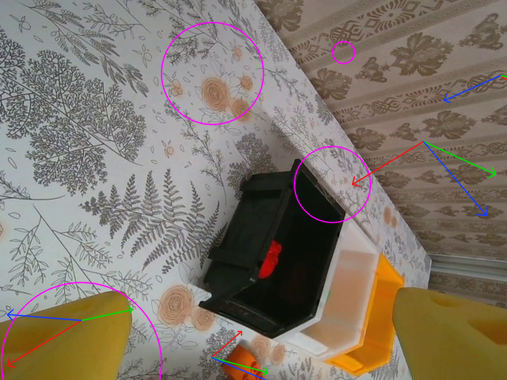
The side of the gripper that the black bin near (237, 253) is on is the left.
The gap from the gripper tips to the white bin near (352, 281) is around 42.2 cm.
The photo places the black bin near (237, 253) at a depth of 31.3 cm.
